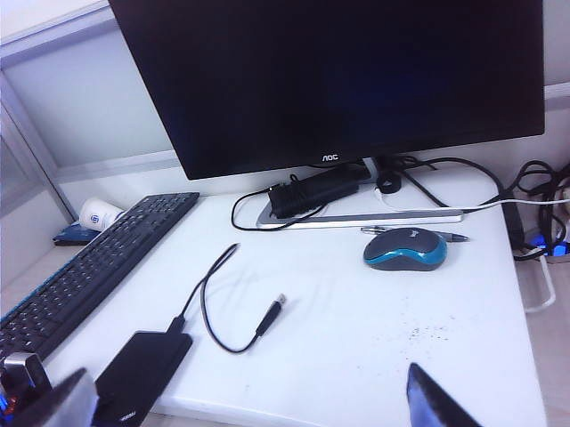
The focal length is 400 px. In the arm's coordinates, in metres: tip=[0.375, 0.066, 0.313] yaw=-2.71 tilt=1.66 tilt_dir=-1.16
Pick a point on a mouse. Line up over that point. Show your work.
Mouse: at (411, 248)
Spot straight below the gripper: below the picture
Error right in the picture ≈ 0.092 m
Error up in the picture ≈ 0.340 m
Picture right, in the arm's axes = (cos(yaw), sin(yaw)) = (cos(-2.71), sin(-2.71)) = (-0.908, -0.418)
Picture up, in the arm's axes = (-sin(yaw), cos(yaw)) = (0.418, -0.908)
Move = error right · picture right + error up · picture up = 0.092 · (-0.908, -0.418) + 0.340 · (0.418, -0.908) = (0.059, -0.347) m
Target = tip + move = (0.375, 0.066) + (0.059, -0.347) = (0.434, -0.281) m
Length of the move = √(0.059² + (-0.347)²) = 0.352 m
Lined up to begin with (within 0.02 m)? 0.352 ≥ 0.02, so no
